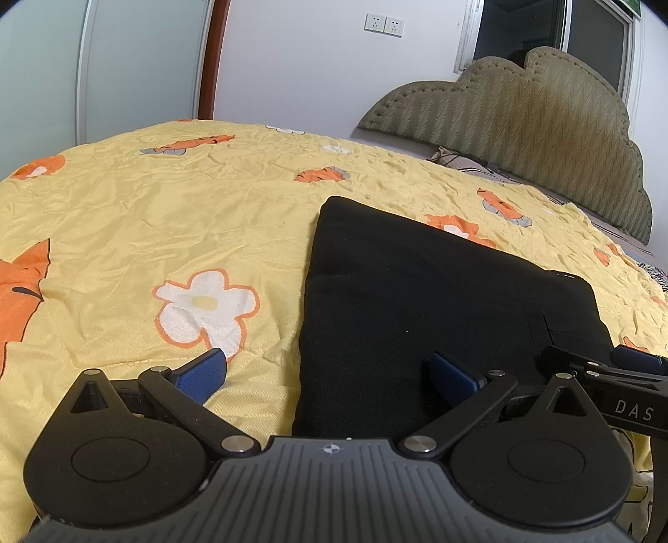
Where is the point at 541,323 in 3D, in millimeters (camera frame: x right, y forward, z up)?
(147, 180, -29)

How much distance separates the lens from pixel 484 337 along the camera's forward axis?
0.530ft

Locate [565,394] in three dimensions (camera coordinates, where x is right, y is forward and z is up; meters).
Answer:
(0.078, 0.077, -0.037)

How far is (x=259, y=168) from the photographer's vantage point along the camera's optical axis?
39.8cm

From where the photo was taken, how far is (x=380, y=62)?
112.4 centimetres

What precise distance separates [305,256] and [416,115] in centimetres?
127.0

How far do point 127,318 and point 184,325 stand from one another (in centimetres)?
3.4

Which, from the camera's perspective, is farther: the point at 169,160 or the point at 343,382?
the point at 169,160

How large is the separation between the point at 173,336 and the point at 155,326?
0.013 m

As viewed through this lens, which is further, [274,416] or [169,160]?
[169,160]

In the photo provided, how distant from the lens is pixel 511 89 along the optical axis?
1.053 meters

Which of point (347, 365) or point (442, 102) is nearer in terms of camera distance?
point (347, 365)

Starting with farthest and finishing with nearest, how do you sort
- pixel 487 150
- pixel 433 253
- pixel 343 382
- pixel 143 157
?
pixel 487 150 > pixel 143 157 > pixel 433 253 > pixel 343 382

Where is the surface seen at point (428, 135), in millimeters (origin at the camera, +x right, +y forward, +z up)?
(443, 1244, 658)

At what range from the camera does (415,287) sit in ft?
0.607

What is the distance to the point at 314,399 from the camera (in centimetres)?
11.1

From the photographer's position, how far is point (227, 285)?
0.186 metres

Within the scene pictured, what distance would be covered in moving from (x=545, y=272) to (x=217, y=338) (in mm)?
267

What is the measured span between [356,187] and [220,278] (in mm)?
262

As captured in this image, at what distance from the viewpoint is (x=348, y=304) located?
0.531 feet

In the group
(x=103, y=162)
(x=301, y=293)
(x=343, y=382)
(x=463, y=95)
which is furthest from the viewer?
(x=463, y=95)

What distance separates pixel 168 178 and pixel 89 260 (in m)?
0.176

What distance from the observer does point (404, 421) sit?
4.35 inches
